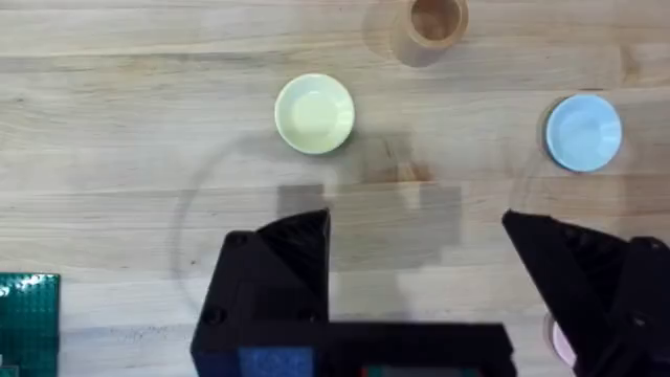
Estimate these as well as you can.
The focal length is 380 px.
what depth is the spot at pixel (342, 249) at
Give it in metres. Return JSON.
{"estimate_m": 0.399}
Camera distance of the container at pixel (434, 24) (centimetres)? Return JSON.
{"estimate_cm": 37.8}
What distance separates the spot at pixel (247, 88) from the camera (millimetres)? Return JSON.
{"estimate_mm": 388}
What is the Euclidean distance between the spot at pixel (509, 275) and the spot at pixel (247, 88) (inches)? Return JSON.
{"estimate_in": 13.3}
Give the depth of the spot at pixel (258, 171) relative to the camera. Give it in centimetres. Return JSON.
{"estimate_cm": 39.2}
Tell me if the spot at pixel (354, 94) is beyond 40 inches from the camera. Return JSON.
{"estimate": false}
